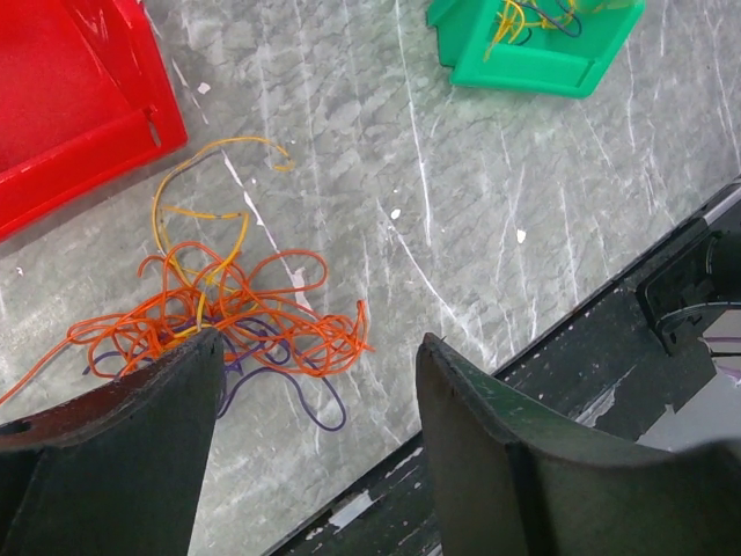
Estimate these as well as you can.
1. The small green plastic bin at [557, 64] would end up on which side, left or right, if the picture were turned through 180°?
left
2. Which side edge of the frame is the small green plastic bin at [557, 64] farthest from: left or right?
left
